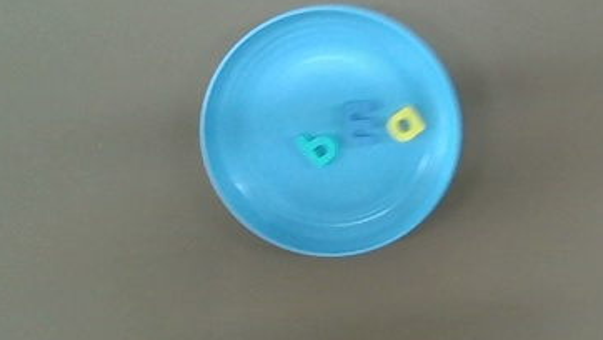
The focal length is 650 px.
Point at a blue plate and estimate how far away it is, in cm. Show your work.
Pixel: (328, 125)
Opposite edges: (200, 130), (460, 130)
Span in pixels = 460 - 200 = 260 px
Physical span ≈ 19.8 cm
Depth = focal length * physical span / span in pixels = 650 * 19.8 / 260 = 49.5 cm
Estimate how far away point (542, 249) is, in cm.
55.2
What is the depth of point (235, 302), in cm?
54.8
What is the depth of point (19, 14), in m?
0.486
